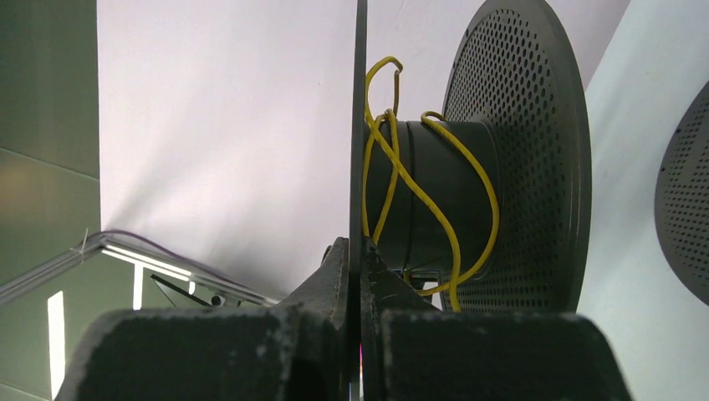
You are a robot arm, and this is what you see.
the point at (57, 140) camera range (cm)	120
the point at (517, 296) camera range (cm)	16
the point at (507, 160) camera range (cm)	18
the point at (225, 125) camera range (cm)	77
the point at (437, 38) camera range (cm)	64
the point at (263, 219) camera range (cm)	84
